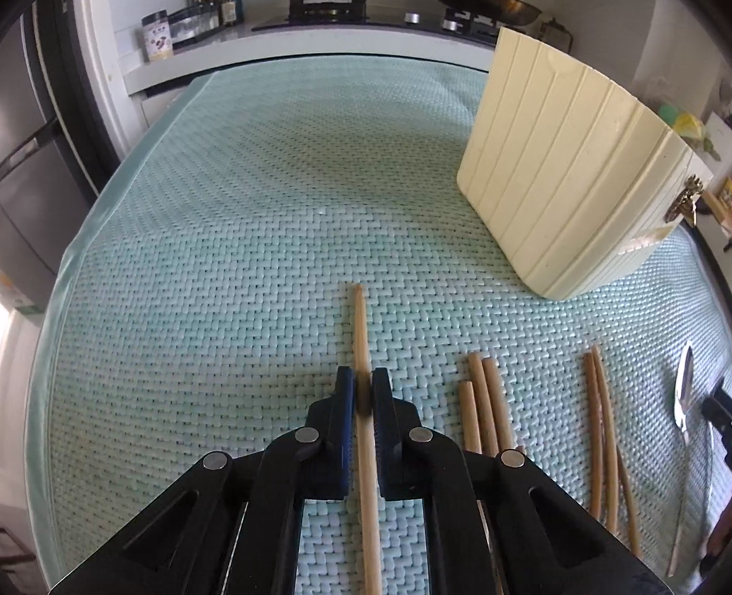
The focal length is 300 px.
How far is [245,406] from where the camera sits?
0.117 meters

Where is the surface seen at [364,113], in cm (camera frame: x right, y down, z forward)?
(-0.1, -18.7, 26.2)

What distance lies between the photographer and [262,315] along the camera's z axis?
140 mm

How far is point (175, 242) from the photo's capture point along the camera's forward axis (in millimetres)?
159

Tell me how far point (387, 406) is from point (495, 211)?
140mm

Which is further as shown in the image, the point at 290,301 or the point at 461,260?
the point at 461,260

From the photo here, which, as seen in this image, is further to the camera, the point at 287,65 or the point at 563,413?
the point at 287,65

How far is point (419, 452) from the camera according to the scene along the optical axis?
7.3 centimetres

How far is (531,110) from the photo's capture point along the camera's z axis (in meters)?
0.114

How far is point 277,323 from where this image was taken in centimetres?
13.9

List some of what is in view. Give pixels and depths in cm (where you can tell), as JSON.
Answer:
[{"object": "green woven mat", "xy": [217, 272], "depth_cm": 15.1}, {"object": "single wooden chopstick", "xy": [359, 329], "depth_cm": 13.8}, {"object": "grey fridge", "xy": [10, 153]}]

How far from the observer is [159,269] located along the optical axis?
148mm

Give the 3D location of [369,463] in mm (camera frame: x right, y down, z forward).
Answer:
(2, 67, 107)

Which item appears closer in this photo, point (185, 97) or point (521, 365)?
point (521, 365)

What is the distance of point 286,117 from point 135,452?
300 mm

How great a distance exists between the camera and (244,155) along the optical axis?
0.211 meters

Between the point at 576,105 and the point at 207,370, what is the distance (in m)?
0.211

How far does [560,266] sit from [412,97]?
0.923ft
